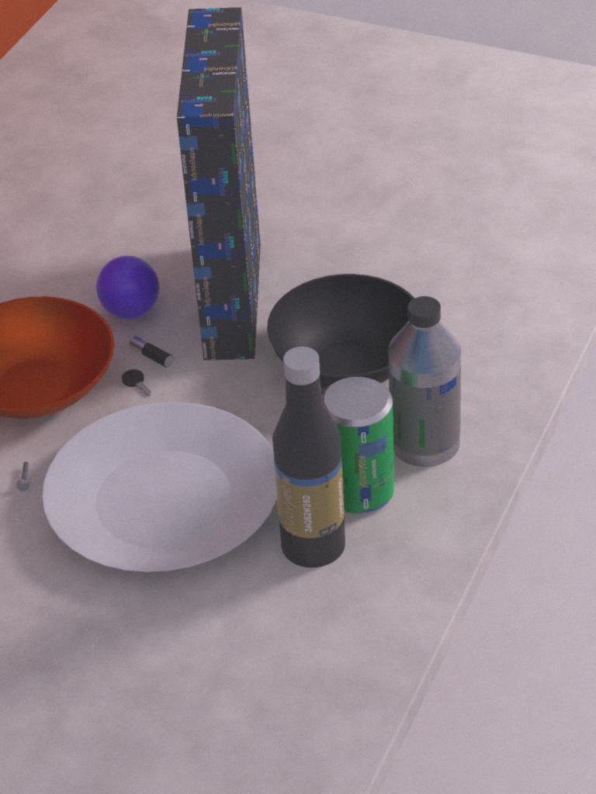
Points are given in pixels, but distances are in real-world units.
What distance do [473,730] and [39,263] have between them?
0.97 metres

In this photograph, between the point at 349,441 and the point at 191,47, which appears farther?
the point at 191,47

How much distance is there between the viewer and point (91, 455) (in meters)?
1.87

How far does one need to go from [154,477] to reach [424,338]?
0.30m

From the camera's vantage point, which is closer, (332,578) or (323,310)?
(332,578)

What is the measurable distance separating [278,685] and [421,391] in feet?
1.02

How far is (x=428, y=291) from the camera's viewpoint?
2.05 m

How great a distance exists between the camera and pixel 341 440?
1748mm

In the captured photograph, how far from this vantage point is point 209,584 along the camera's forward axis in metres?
1.76

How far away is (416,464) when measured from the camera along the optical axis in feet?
6.09

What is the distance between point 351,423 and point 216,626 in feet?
0.72

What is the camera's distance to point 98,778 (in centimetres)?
160.5

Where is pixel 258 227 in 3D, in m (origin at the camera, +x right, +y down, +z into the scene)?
(-0.043, -0.183, 2.083)

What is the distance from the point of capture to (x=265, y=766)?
160.6 cm

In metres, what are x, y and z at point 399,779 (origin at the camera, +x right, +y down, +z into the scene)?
(0.137, 0.517, 2.601)

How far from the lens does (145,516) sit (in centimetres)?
182.0

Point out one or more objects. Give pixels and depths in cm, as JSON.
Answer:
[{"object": "bowl", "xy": [341, 324], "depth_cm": 199.9}, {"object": "bottle", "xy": [425, 387], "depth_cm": 178.5}]

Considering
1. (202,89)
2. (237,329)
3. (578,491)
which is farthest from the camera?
(578,491)
